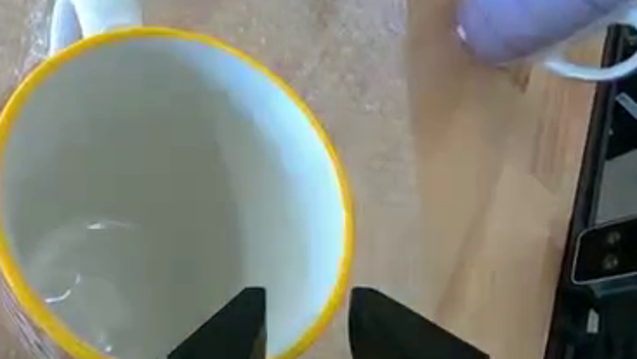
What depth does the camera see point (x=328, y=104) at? 0.308 metres.
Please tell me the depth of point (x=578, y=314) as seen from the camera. 0.343 metres.
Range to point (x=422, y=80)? 0.358 metres.
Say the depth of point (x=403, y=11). 0.374 metres.
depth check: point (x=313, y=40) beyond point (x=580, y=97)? No.
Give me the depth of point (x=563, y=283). 0.356 metres.
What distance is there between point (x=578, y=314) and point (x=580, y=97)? 0.182 metres.
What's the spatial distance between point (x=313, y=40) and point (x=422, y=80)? 0.078 metres.
